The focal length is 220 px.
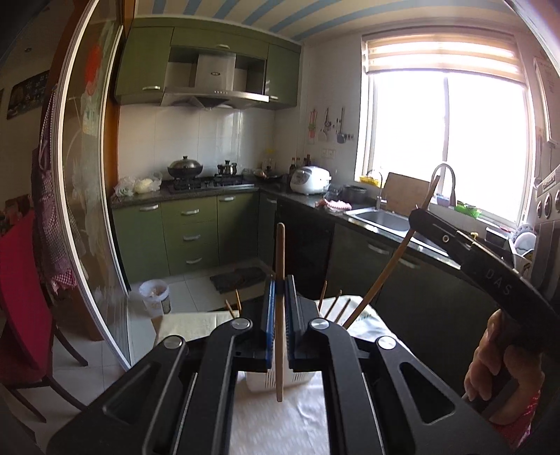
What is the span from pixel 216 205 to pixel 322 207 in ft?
2.949

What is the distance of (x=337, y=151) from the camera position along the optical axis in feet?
5.920

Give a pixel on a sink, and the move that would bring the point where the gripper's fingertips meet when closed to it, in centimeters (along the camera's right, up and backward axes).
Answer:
(382,218), offset (67.2, 10.3, -115.3)

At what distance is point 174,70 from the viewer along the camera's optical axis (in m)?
1.504

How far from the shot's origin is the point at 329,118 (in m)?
1.798

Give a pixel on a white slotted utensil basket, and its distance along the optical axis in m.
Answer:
(266, 380), 0.316 m

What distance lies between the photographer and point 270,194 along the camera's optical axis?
1.772m

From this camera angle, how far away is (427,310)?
0.786 meters

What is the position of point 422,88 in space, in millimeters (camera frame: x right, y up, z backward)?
(1104, 1082, -1099)

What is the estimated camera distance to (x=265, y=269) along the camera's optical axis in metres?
2.068

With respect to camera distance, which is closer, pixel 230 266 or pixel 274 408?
pixel 274 408

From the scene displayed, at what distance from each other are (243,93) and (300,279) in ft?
5.374

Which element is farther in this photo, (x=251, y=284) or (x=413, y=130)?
(x=251, y=284)

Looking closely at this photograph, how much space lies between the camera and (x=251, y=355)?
2.67 inches

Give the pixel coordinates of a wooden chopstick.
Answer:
(279, 252)

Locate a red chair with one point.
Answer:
(21, 280)

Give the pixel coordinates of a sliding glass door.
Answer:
(91, 210)

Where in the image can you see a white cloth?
[280,420]

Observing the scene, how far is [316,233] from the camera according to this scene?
1.383 meters

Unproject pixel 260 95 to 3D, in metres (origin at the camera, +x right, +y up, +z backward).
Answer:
(-0.160, 1.204, -1.665)

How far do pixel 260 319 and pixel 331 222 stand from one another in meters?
1.225

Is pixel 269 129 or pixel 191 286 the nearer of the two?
pixel 191 286

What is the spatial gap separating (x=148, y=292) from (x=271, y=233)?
1.135 m
